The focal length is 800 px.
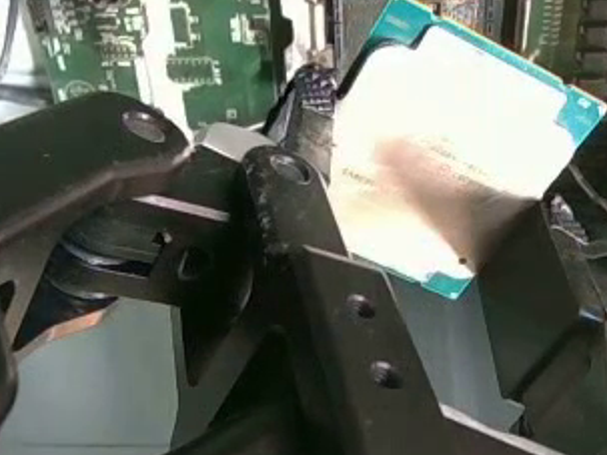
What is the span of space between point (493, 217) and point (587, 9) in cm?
17.0

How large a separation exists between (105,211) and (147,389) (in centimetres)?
18.7

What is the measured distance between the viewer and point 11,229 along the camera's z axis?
81mm

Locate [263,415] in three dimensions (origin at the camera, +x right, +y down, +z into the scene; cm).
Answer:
(-0.4, 1.9, 7.9)

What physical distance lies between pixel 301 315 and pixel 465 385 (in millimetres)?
196

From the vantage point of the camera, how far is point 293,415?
8.0 centimetres

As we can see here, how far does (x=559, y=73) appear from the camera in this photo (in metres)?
0.300

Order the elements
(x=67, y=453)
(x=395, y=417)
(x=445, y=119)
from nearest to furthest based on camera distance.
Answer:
(x=395, y=417)
(x=445, y=119)
(x=67, y=453)

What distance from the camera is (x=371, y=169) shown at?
14.3cm

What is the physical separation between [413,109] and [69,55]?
0.213 metres

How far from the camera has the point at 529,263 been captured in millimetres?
136

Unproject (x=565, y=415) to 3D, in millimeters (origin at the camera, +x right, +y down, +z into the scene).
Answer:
(36, 26, 108)

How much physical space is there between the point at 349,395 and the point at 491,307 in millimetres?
75

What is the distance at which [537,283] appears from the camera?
0.430ft

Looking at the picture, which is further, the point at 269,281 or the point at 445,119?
the point at 445,119

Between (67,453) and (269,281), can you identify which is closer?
(269,281)

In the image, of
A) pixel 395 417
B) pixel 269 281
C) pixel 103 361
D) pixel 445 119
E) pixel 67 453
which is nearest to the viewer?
pixel 395 417

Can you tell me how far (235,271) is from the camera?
0.363ft

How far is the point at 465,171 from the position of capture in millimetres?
142

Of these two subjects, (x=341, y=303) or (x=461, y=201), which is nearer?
(x=341, y=303)

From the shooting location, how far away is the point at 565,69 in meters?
0.299

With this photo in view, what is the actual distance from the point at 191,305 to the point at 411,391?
4.6 centimetres

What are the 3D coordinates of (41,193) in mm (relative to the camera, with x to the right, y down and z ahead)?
(-28, -4, 87)
